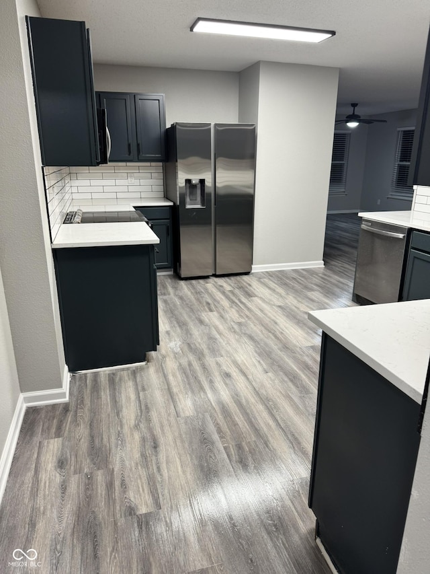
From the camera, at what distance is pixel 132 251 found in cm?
257

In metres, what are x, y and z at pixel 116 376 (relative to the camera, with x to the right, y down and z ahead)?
(-0.64, 0.58, 2.65)

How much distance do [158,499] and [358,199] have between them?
10028 mm

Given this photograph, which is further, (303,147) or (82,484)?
(303,147)

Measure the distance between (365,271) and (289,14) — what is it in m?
2.21

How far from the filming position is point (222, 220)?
461 cm

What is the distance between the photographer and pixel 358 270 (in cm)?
392

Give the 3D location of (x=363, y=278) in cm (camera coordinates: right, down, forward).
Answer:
(142, -8, 386)

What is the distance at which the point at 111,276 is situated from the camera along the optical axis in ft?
8.41

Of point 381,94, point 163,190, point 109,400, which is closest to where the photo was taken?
point 109,400

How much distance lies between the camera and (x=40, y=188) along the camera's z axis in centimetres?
212

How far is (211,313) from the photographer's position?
3.71 meters

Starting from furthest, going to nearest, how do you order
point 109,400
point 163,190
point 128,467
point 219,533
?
point 163,190 → point 109,400 → point 128,467 → point 219,533

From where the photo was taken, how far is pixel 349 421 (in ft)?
4.04

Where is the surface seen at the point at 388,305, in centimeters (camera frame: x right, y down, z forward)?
(64, 7, 149)

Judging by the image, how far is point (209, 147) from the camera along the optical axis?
435 cm

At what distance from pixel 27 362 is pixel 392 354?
1922mm

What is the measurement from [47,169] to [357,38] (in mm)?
2793

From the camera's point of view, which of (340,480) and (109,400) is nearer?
(340,480)

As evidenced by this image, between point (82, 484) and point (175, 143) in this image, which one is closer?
point (82, 484)

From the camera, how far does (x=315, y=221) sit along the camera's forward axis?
5078 millimetres

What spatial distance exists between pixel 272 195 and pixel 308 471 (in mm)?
3542

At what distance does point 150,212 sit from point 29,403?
2.75 m
